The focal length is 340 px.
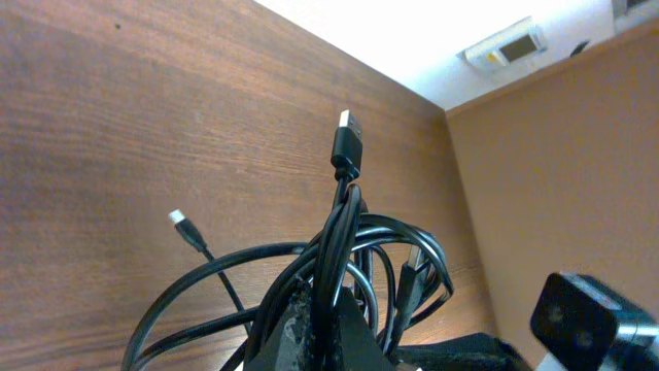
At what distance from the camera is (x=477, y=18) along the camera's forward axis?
55.8cm

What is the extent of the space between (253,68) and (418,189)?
1.286 feet

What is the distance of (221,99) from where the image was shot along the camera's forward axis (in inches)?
14.46

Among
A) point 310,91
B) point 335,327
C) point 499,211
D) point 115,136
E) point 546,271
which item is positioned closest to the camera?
point 335,327

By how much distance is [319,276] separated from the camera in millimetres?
89

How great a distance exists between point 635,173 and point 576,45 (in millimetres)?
286

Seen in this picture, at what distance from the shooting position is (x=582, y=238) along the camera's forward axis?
2.305ft

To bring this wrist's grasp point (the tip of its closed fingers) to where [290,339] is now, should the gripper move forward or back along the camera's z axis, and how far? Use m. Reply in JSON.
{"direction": "back", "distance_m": 0.030}

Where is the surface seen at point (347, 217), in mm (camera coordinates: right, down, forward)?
(5, 9, 100)

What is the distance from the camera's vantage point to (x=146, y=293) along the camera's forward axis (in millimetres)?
263

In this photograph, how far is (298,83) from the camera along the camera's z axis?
473 mm

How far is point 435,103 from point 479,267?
1.366 ft

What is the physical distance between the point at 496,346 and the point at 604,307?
0.205 feet

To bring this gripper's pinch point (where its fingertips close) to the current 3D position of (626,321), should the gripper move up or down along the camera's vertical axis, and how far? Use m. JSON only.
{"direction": "down", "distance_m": 0.029}

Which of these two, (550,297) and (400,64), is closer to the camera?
(550,297)

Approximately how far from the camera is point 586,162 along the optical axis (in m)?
0.71

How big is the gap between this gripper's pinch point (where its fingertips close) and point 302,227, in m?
0.31

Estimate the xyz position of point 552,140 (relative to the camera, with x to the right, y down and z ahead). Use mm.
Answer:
(505, -103, 753)

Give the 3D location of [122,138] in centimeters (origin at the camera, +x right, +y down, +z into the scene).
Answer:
(-17.6, -4.0, 28.1)

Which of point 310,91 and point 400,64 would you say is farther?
point 400,64

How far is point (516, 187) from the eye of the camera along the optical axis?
79.1 centimetres

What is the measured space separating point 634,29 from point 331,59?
2.100 ft

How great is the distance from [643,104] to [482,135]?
0.30 m

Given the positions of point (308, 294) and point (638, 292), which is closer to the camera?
point (308, 294)

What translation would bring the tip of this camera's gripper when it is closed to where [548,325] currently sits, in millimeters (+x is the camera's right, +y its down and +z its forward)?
(126, 46, 94)

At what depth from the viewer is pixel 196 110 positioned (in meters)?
0.34

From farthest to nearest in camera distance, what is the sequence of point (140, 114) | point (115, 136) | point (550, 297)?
point (140, 114)
point (115, 136)
point (550, 297)
